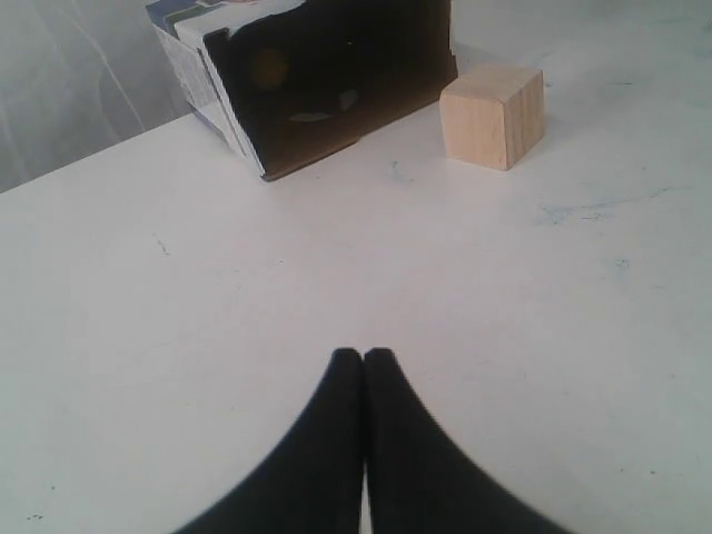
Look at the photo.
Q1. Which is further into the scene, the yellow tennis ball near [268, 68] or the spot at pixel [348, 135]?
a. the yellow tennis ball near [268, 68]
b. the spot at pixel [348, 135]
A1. b. the spot at pixel [348, 135]

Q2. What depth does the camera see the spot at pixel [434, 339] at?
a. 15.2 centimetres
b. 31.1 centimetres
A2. b. 31.1 centimetres

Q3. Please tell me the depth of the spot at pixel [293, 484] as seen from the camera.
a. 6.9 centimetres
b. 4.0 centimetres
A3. a. 6.9 centimetres

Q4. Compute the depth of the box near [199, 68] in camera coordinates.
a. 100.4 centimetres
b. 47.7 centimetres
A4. b. 47.7 centimetres

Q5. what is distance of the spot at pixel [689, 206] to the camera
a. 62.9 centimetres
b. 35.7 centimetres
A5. b. 35.7 centimetres

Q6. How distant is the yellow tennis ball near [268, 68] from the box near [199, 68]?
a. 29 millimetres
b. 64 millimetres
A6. b. 64 millimetres

